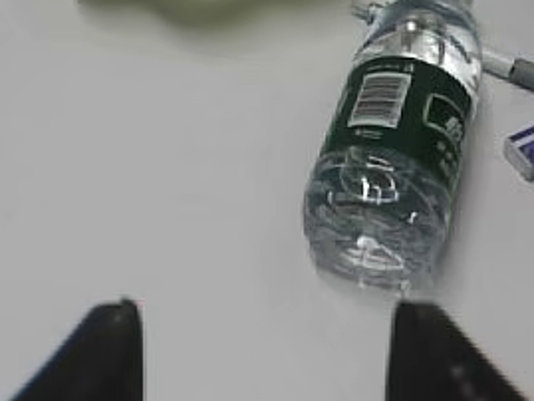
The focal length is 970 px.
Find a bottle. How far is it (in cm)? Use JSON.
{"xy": [398, 137], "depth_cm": 38.6}
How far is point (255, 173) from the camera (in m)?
0.45
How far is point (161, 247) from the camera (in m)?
0.43
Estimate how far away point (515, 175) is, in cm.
44.2
